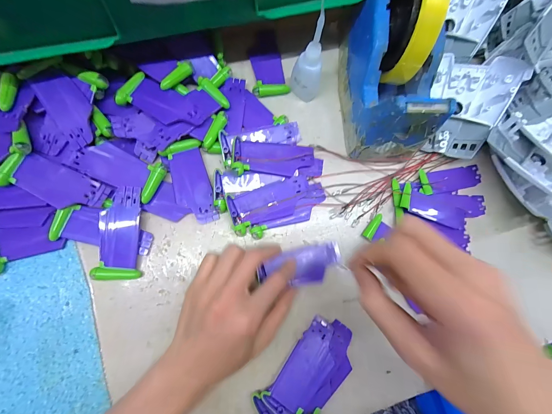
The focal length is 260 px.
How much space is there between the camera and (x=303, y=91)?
0.976 feet

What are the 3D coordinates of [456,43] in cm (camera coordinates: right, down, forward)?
(22.0, -20.0, 31.3)

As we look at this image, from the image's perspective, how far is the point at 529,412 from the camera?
0.406ft

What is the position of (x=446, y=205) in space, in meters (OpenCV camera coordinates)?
(0.194, -0.002, 0.290)

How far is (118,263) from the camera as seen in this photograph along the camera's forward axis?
0.817 feet

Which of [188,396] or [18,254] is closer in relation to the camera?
[188,396]

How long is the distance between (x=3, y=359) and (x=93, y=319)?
78mm

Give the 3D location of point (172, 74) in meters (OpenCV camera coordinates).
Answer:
(-0.109, -0.139, 0.268)

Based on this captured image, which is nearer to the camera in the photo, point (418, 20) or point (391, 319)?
point (391, 319)

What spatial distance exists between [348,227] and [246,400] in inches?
7.80

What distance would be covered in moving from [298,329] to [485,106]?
31.8cm

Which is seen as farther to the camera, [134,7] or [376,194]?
[376,194]

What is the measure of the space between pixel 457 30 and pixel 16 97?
1.595 ft

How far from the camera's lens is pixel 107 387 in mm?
234

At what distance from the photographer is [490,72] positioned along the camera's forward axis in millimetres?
283

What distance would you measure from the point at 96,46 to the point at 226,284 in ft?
0.775

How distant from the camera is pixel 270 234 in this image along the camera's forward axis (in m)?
0.276

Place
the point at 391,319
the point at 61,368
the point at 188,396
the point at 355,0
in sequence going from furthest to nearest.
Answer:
the point at 355,0
the point at 61,368
the point at 188,396
the point at 391,319

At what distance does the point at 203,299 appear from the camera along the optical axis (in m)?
0.212

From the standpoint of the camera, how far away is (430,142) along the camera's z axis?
303 mm

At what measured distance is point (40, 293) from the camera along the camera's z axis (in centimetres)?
24.3

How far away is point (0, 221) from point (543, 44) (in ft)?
1.804

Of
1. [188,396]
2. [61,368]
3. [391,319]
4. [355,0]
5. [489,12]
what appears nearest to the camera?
[391,319]
